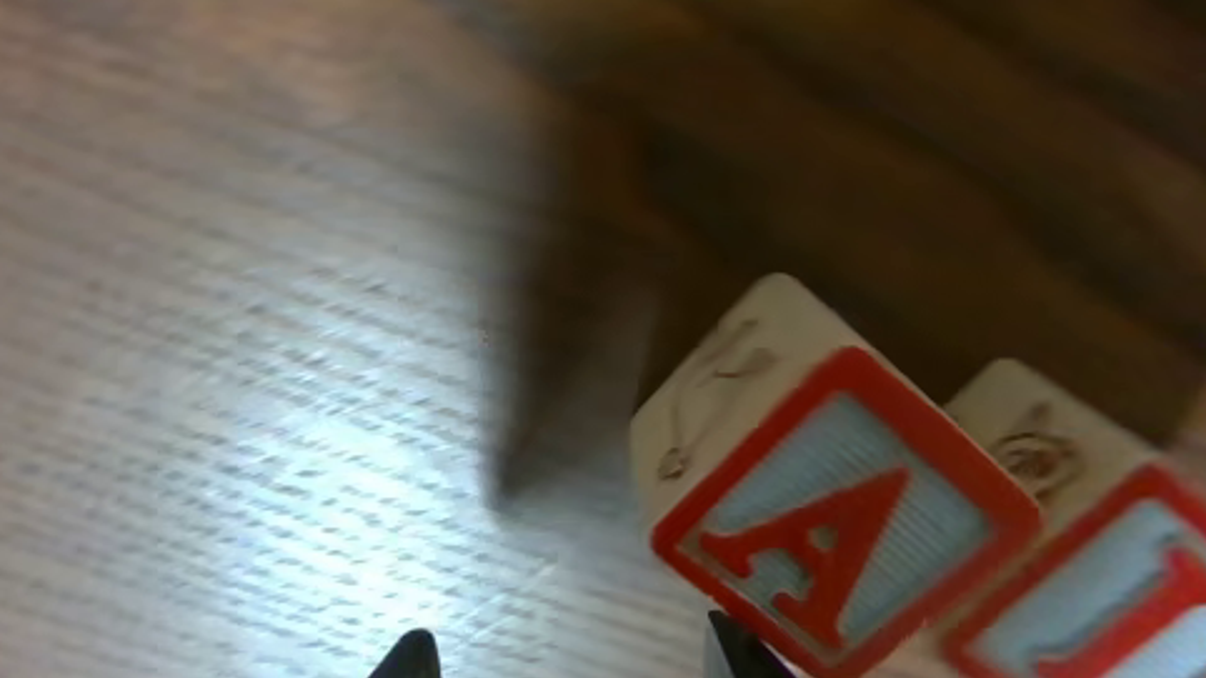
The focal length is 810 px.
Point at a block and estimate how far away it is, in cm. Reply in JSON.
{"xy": [834, 511], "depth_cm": 8.0}
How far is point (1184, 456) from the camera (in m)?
0.11
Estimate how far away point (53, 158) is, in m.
0.10
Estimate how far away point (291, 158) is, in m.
0.10
